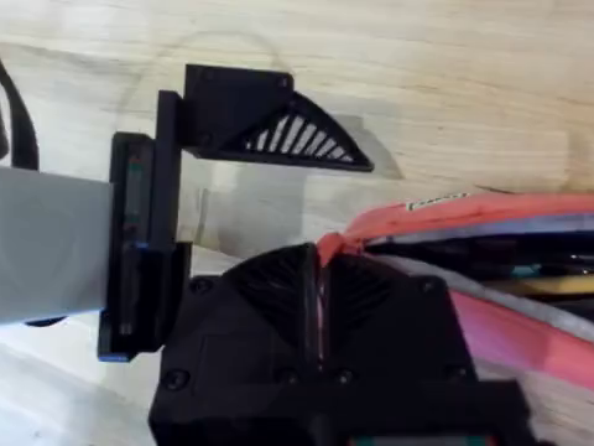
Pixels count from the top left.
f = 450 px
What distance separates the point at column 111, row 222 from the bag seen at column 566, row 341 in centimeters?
21.8 centimetres

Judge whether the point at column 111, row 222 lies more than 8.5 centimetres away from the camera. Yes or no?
Yes

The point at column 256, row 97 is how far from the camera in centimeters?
21.7 centimetres

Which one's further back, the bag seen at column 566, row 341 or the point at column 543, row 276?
The point at column 543, row 276

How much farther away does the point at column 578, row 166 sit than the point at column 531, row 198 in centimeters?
6.4 centimetres

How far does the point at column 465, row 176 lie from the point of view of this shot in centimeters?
29.9 centimetres

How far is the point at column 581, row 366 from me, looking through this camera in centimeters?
20.9 centimetres

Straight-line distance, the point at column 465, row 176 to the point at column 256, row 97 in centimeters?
15.8 centimetres

